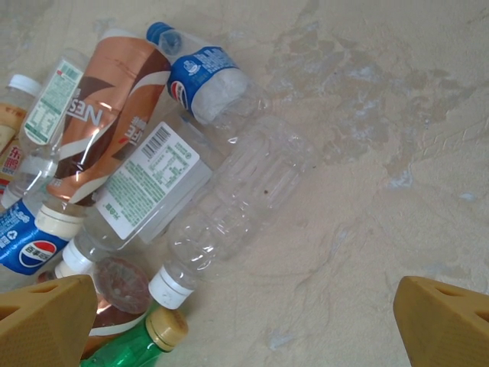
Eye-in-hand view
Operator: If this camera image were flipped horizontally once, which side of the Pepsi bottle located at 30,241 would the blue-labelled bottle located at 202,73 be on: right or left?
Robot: Left
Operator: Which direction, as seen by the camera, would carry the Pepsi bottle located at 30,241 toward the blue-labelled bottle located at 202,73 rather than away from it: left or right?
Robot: Right
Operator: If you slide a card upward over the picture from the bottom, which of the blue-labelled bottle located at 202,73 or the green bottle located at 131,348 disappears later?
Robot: The blue-labelled bottle
